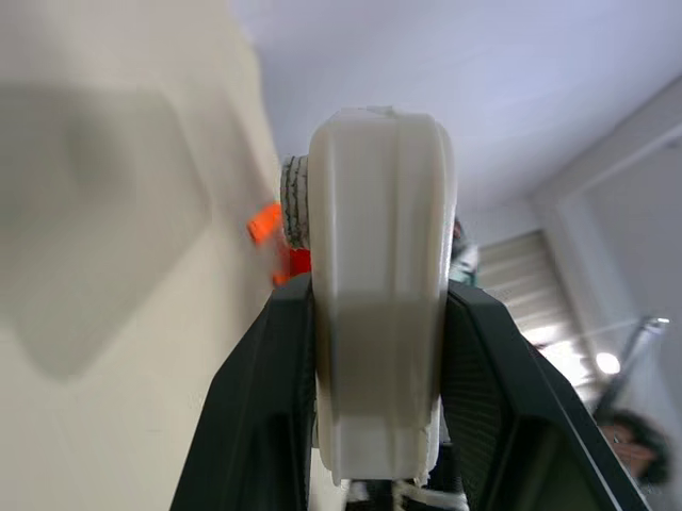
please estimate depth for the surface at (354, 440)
approximately 9.4 cm

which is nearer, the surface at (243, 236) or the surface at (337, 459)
the surface at (337, 459)

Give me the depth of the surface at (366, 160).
approximately 7.7 cm

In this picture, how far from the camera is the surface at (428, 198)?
approximately 7.7 cm

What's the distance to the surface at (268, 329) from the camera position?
approximately 7.2 cm

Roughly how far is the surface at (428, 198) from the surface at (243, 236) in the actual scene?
approximately 31.3 cm

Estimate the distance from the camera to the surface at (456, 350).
approximately 7.8 cm

